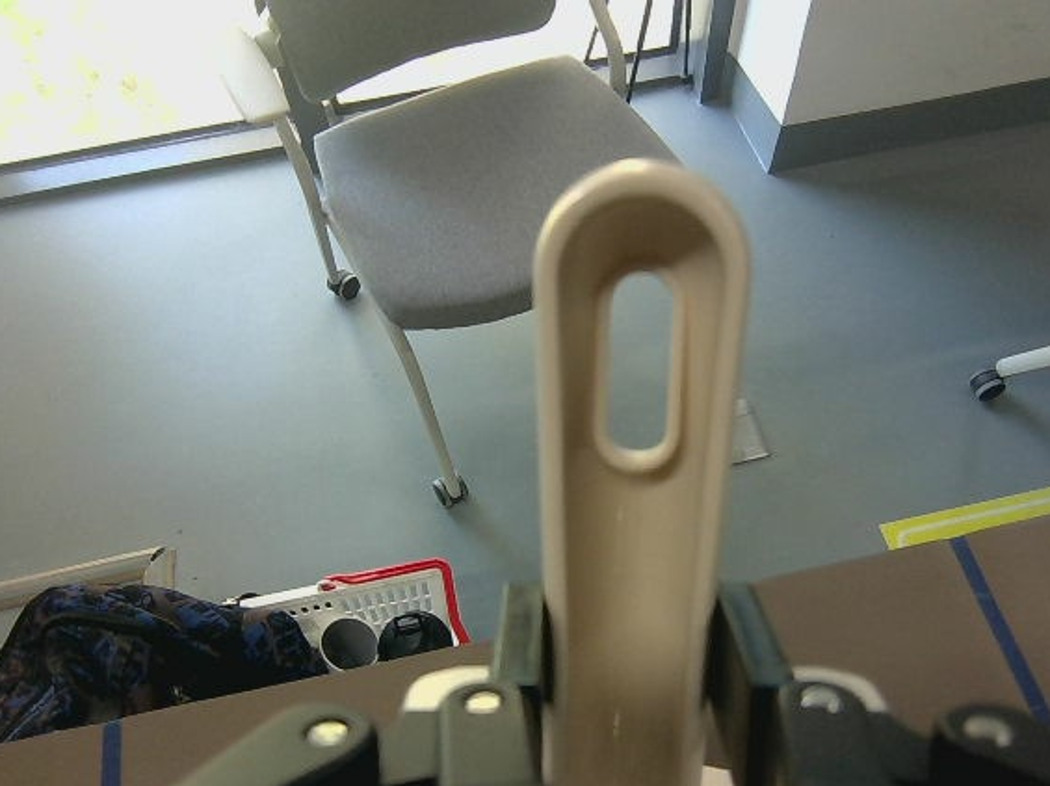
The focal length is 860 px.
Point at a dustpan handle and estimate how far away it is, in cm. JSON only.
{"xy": [630, 515], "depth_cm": 13.9}
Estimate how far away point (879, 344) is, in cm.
150.7
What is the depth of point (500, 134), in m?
1.157
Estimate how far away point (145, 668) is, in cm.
90.2
